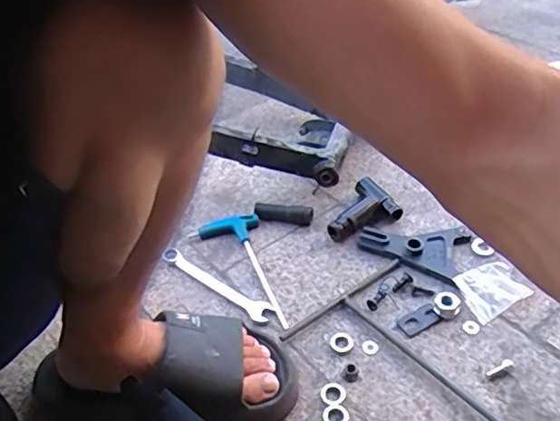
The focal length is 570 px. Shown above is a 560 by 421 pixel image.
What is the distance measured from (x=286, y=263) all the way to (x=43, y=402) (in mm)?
306

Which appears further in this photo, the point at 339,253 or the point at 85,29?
the point at 339,253

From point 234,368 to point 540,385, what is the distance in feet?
0.988

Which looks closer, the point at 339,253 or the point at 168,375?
the point at 168,375

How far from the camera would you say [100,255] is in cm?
37.3

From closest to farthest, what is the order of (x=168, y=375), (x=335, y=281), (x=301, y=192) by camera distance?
(x=168, y=375), (x=335, y=281), (x=301, y=192)

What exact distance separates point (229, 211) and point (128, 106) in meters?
0.478

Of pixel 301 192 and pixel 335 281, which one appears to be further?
pixel 301 192

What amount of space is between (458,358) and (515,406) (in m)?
0.069

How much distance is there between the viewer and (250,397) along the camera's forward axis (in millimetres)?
540

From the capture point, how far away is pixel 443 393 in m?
0.560

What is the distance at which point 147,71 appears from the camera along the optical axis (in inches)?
11.71

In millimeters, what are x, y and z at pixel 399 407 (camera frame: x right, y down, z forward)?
(115, 191, 552)

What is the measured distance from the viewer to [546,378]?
1.851ft

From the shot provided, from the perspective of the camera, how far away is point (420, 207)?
77.0 cm

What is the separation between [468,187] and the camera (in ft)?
0.829

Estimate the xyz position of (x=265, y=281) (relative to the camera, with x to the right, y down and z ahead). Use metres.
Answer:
(-0.018, 0.084, 0.681)

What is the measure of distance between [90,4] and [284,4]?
9.7 cm

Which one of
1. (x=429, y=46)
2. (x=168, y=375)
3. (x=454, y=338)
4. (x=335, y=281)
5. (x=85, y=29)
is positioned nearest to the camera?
(x=429, y=46)

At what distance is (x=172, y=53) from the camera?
0.295 meters

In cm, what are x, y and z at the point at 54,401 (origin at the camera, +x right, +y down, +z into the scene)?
(-21.8, 18.5, 55.5)

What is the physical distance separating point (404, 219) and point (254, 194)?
210mm

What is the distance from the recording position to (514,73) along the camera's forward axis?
0.786 feet
